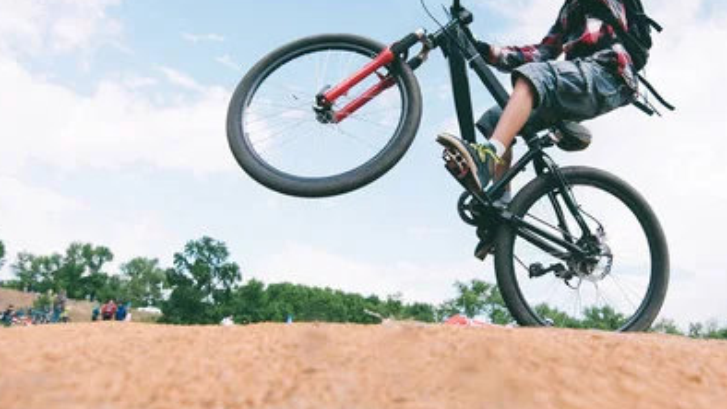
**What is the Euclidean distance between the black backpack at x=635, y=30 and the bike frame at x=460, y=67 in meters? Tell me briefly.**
Roughly 0.66 m.

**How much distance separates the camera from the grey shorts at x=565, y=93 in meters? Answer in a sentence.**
I'd say 2.61 m.

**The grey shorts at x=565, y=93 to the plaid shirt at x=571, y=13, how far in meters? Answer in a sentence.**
They're about 0.40 m apart.

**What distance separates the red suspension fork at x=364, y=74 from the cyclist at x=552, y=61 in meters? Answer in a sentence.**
They're about 0.72 m apart.

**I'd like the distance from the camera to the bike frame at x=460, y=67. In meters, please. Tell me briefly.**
Roughly 2.88 m.

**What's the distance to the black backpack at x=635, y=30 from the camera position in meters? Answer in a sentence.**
That's 2.72 m.

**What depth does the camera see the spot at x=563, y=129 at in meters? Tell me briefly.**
Depth: 2.70 m.

